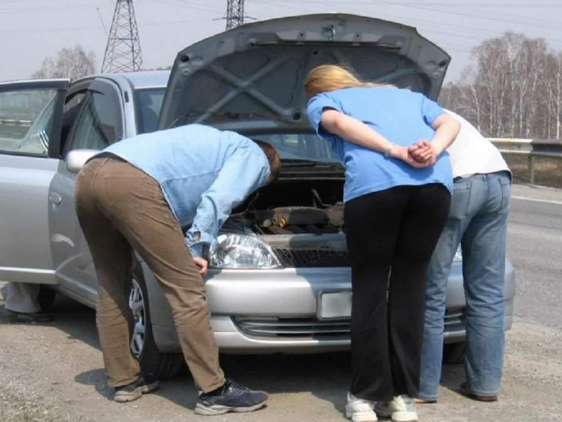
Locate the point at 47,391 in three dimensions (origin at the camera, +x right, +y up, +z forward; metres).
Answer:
(-1.18, -0.91, 5.62)

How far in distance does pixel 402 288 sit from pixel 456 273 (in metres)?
0.68

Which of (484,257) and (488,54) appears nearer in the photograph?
(484,257)

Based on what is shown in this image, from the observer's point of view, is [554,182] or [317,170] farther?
[554,182]

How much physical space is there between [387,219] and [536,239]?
805 centimetres

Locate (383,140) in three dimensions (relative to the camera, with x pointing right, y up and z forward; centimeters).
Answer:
(44, 30, 474)

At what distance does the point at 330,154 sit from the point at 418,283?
2.16m

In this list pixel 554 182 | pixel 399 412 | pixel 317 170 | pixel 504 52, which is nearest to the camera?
pixel 399 412

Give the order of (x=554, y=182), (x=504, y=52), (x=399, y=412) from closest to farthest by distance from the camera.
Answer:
(x=399, y=412)
(x=554, y=182)
(x=504, y=52)

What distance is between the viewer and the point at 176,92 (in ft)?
19.2

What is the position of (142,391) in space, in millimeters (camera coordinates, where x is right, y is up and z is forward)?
(-683, -887, 5467)

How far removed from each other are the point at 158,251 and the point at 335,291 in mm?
860

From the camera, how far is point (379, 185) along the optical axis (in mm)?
4706

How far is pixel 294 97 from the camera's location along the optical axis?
6265mm

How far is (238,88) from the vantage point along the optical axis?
238 inches

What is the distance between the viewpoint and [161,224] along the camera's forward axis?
5.01 metres

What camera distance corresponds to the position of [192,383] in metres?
5.75

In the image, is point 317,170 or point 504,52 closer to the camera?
point 317,170

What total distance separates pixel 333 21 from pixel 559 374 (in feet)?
7.26

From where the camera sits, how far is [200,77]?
582 centimetres

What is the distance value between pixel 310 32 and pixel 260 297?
1444 millimetres

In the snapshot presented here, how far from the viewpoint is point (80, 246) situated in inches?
255

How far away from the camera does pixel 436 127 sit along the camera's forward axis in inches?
194
